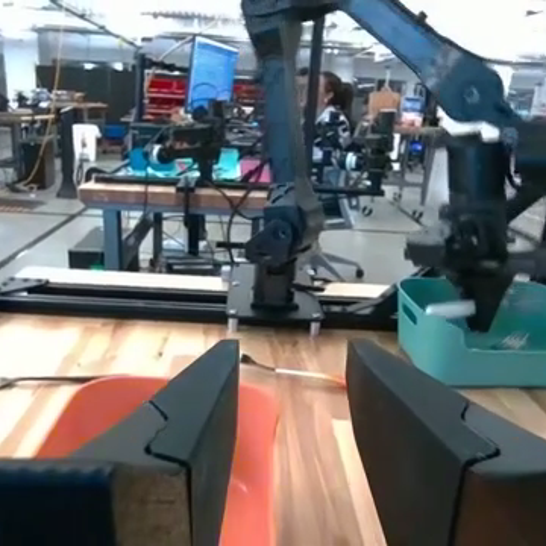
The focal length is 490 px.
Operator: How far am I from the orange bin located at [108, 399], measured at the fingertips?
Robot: Distance from the claw tips to the orange bin is estimated at 28.2 centimetres.
